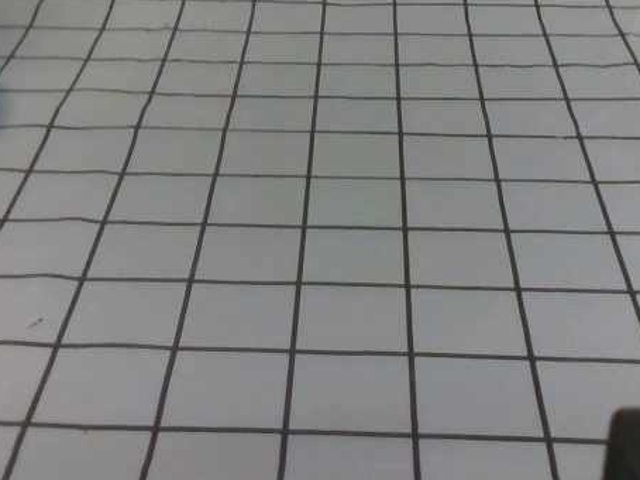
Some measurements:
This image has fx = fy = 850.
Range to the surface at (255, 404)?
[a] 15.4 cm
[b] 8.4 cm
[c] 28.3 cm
[c]

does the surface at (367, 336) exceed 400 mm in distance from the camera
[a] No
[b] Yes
[a]

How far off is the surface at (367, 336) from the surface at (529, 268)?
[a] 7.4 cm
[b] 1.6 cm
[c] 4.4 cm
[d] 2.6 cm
[a]

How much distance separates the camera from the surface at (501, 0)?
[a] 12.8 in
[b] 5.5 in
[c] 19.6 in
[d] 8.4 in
[c]

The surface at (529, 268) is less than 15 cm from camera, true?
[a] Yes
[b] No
[b]

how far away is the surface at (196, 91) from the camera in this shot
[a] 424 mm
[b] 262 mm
[a]

